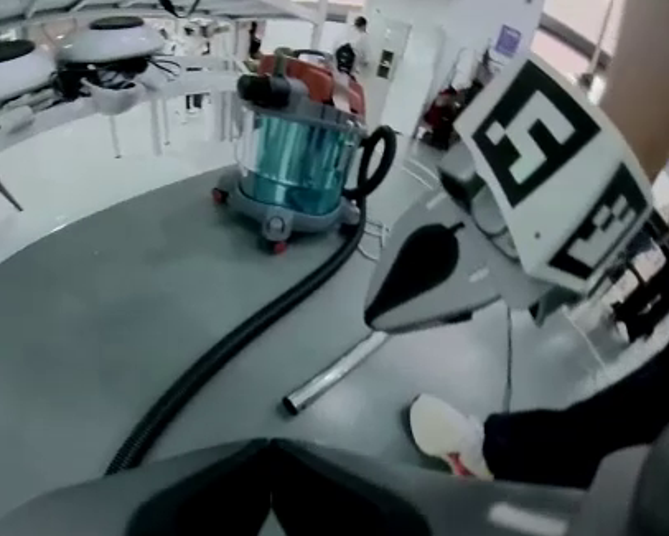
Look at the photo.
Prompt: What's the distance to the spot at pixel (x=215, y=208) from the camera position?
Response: 72.9 centimetres.

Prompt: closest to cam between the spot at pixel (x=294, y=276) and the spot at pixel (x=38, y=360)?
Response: The spot at pixel (x=38, y=360).

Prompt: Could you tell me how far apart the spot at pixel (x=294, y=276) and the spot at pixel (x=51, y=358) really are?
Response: 55.2 centimetres.

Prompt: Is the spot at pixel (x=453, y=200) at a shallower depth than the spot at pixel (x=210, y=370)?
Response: Yes.

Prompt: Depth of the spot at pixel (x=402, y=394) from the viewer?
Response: 47.7 centimetres.

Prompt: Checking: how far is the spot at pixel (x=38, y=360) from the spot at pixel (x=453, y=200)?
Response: 62.3 centimetres.

